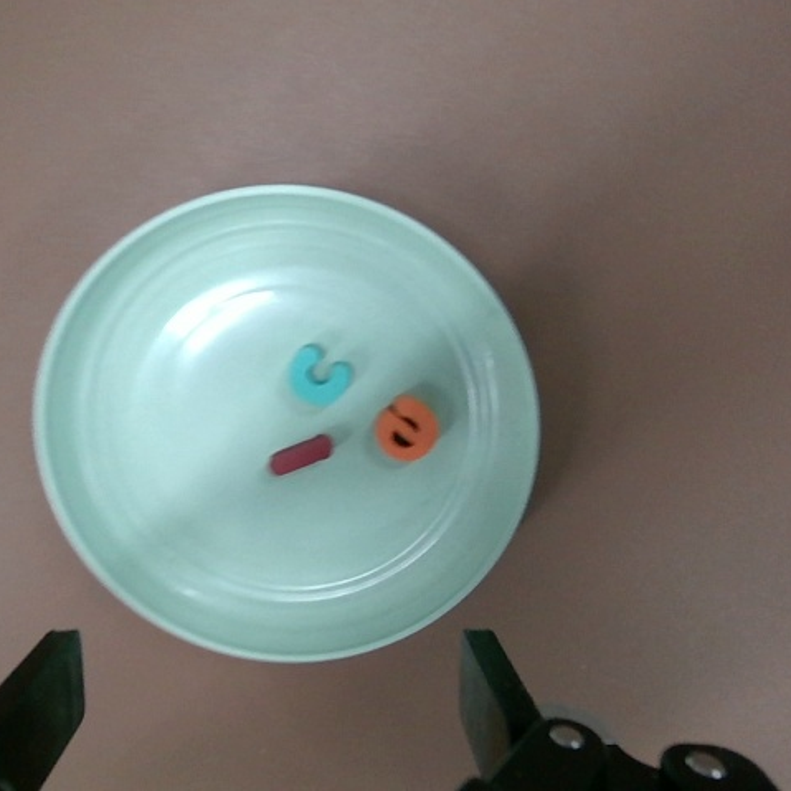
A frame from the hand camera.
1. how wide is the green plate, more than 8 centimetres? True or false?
true
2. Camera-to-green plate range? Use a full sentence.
Along the camera's viewing axis, the green plate is 27.2 centimetres out.
